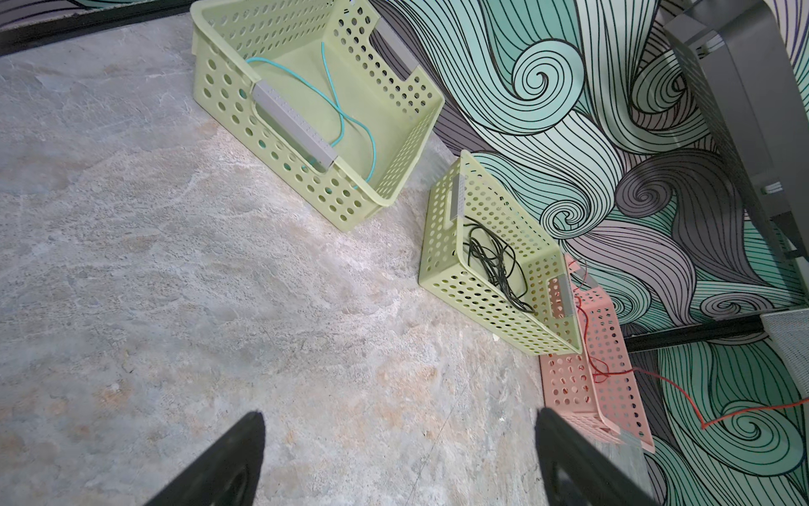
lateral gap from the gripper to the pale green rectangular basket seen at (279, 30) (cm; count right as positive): -13.9
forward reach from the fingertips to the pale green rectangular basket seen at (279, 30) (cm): 34.6
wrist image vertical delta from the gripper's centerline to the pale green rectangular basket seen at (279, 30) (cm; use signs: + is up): 16.2
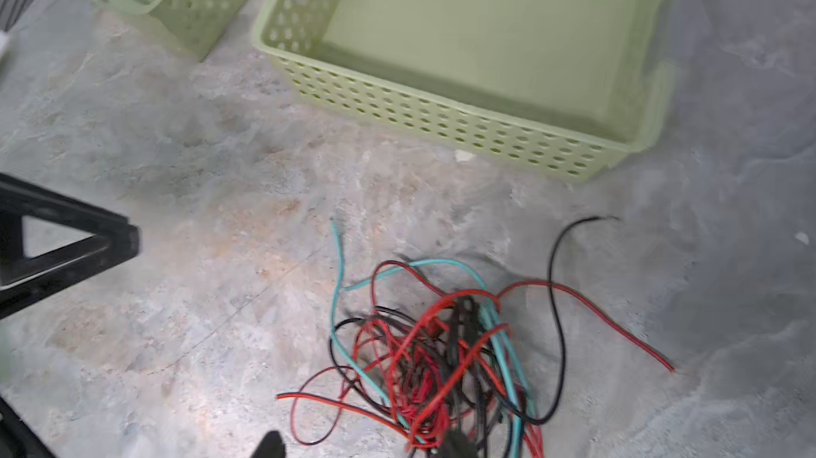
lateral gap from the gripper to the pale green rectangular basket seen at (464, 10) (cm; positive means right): 10.2
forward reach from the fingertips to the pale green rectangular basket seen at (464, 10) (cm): 36.7
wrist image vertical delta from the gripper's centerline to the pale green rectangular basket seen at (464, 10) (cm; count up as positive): 9.5
